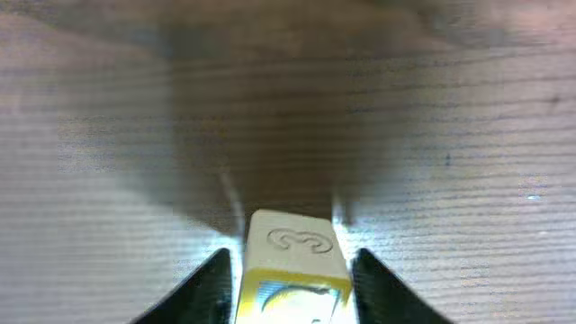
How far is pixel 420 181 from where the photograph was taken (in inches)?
4.03

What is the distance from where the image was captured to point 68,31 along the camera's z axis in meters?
0.081

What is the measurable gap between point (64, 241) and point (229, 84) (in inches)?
3.26

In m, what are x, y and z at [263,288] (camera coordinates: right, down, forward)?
(-0.007, 0.034, 0.079)

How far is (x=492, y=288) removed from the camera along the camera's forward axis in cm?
12.1

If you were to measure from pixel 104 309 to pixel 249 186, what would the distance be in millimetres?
79

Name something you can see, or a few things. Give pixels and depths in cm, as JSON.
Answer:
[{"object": "yellow-faced wooden cube", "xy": [292, 261], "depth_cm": 8.2}]

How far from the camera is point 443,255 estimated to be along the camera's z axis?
0.113 metres

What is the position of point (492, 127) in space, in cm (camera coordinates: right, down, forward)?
(6.8, -1.2, 9.7)

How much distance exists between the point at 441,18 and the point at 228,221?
0.307 feet

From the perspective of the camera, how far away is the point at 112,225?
0.335 feet

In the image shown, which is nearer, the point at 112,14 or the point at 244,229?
the point at 112,14

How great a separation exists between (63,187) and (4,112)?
0.090 feet

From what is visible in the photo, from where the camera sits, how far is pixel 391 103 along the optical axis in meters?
0.093

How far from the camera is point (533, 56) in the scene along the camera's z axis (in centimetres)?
9.0

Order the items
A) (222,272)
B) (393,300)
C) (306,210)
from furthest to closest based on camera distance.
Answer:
(306,210), (222,272), (393,300)

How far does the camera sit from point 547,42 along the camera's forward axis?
0.089 metres

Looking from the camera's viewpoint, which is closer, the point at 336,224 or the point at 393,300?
the point at 393,300
